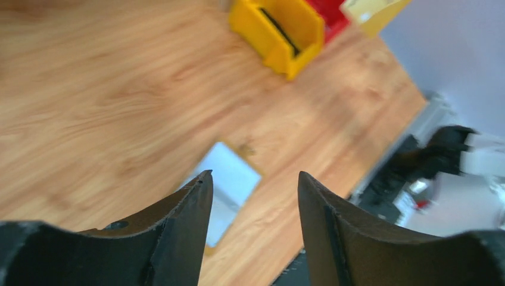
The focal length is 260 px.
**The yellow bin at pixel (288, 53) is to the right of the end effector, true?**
yes

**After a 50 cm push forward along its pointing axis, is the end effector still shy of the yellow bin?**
no

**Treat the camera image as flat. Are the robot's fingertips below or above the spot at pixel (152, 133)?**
below

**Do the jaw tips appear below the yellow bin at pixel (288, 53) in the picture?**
yes

